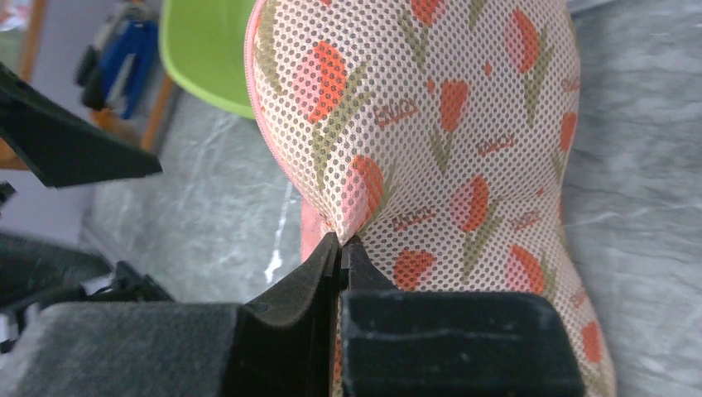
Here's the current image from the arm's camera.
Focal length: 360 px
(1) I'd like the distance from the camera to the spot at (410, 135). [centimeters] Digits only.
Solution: 13.4
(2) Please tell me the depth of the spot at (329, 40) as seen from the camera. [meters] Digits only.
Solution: 0.125
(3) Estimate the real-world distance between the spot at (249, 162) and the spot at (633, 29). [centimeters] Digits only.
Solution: 33.9
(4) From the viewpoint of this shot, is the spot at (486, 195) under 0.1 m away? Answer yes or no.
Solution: No.
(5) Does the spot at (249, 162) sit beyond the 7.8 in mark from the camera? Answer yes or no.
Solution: Yes.
